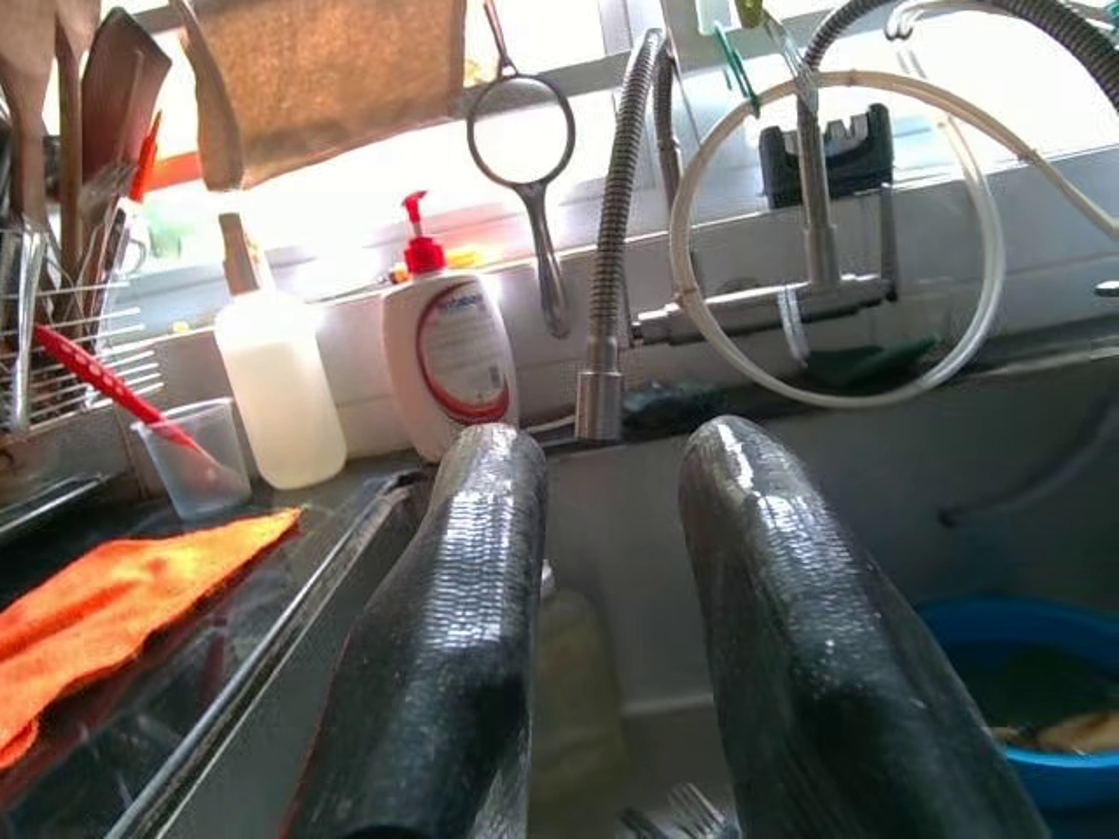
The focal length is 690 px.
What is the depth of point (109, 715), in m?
0.261
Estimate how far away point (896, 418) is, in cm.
47.9
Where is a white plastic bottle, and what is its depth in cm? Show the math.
Pixel: (448, 357)
Edges: (382, 337), (498, 309)
Apparent size = √((498 − 382)² + (337 − 309)²) = 119 px
True size ≈ 8.5 cm
Distance = focal length × true size ÷ apparent size = 690 × 8.5 ÷ 119 = 49.3 cm
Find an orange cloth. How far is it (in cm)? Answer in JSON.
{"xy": [72, 630], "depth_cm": 32.9}
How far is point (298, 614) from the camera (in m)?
0.320
